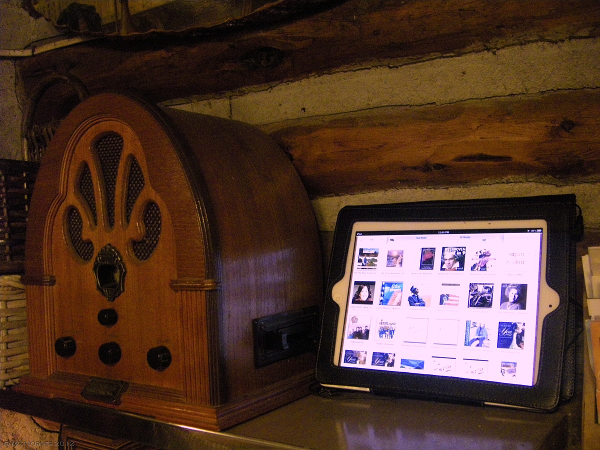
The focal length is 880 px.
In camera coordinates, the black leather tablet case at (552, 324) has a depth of 31 inches.
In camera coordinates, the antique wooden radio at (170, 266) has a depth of 33 inches.
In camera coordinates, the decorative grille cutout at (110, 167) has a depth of 36 inches.
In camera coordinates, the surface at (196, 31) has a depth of 40 inches.
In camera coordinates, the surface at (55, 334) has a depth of 37 inches.
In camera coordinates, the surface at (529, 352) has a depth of 31 inches.
